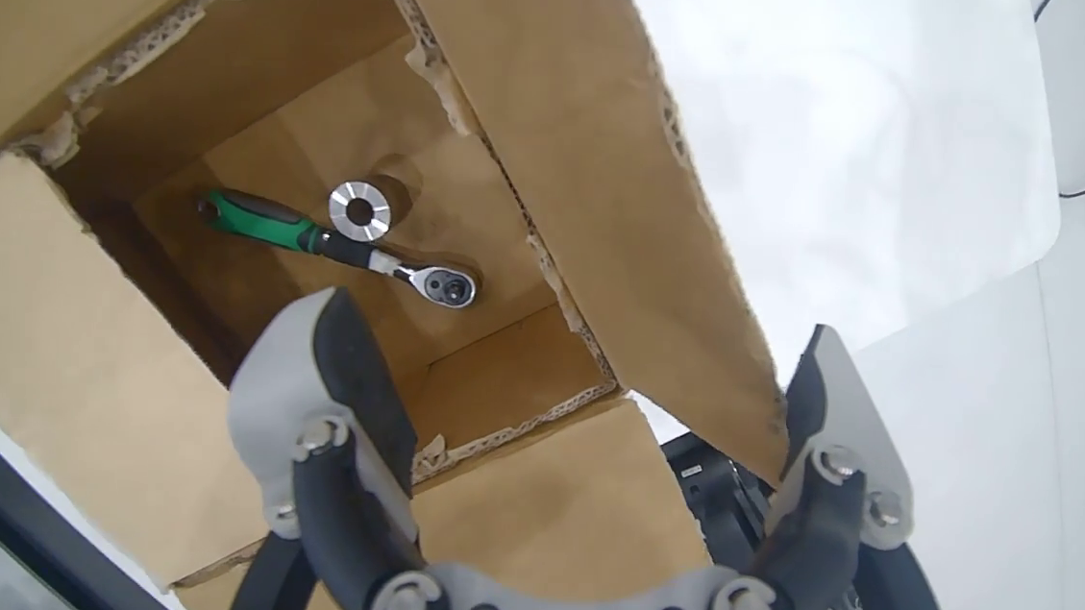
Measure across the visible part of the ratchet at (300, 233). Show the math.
True span: about 21.2 cm
Edge pixels: (199, 200), (476, 292)
Apparent span = sqrt((476 - 199)^2 + (292 - 200)^2) = 292 px
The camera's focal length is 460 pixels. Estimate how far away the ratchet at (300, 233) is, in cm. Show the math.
Distance = focal length * true span / apparent span = 460 * 21.2 / 292 = 33.4 cm
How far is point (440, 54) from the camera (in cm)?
18.8
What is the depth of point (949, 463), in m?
1.257
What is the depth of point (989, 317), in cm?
112.7
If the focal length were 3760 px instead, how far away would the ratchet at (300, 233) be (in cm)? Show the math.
Distance = focal length * true span / apparent span = 3760 * 21.2 / 292 = 273.0 cm
